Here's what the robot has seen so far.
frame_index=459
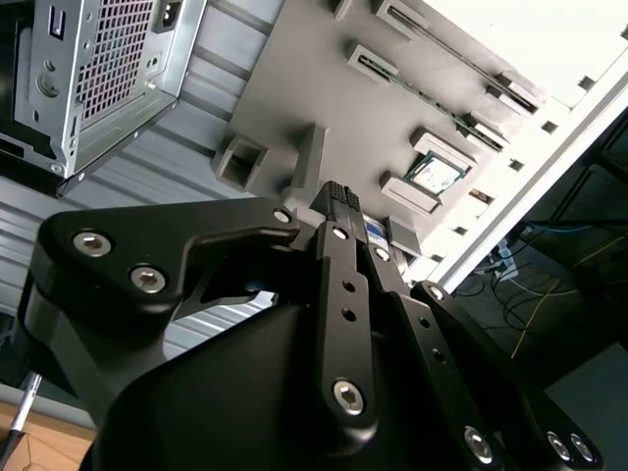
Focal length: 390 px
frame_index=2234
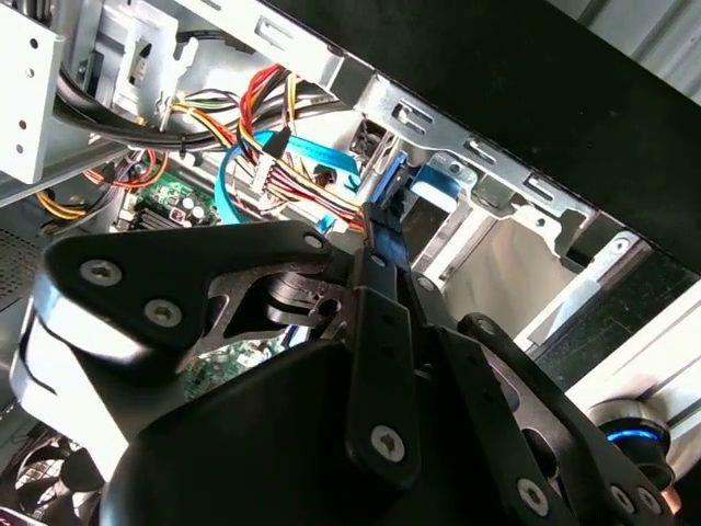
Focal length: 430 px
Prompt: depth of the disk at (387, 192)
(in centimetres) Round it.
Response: 16 cm

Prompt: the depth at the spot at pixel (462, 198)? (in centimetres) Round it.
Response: 15 cm

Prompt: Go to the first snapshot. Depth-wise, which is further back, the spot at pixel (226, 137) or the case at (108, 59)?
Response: the spot at pixel (226, 137)

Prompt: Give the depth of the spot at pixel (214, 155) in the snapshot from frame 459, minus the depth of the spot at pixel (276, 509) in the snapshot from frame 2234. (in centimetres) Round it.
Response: 30 cm

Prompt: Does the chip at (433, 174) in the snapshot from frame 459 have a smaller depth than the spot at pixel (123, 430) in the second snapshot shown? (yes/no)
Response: no

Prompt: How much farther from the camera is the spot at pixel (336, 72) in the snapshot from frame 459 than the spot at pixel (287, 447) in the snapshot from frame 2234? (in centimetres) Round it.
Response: 24 cm

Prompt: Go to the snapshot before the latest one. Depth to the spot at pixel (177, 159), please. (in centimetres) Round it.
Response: 36 cm

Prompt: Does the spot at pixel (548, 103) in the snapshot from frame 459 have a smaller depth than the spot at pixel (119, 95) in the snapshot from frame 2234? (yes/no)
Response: no

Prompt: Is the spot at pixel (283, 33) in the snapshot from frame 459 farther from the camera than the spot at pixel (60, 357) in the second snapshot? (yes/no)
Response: yes

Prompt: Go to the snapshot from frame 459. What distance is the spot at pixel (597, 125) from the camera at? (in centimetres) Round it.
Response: 32 cm

